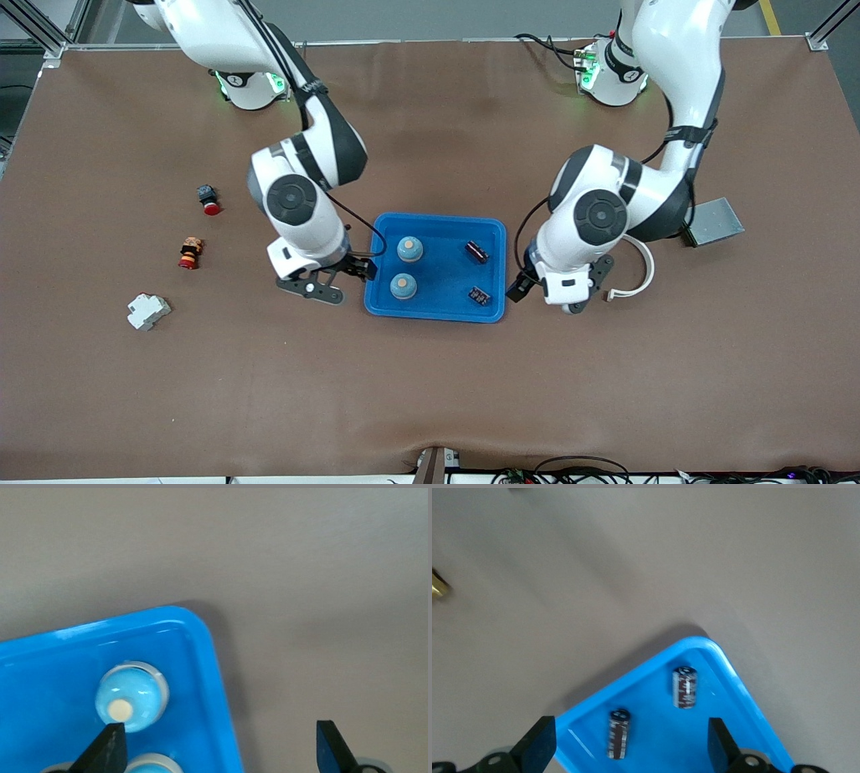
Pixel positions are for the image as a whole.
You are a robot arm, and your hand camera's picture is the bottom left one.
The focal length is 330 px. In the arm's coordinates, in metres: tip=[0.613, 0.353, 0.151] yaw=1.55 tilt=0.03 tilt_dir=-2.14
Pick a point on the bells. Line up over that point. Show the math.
Bells: pixel (129, 696)
Spot straight below the gripper: (234, 655)
Offset right in the image: about -0.089 m
Offset up in the image: about -0.028 m
Image right, in the arm's axes = (cos(yaw), sin(yaw)) = (cos(1.55), sin(1.55)) = (0.021, 1.000)
Image up, in the arm's axes = (-sin(yaw), cos(yaw)) = (-1.000, 0.021)
Move = offset right * image right + offset up * image up = -0.089 * (0.021, 1.000) + (-0.028) * (-1.000, 0.021) = (0.026, -0.090) m
Goal = tip + move = (0.613, 0.353) + (0.026, -0.090) = (0.639, 0.263) m
Length of the move = sqrt(0.026^2 + (-0.090)^2) = 0.094 m
Lined up already (within 0.02 m)? 0.094 >= 0.02, so no
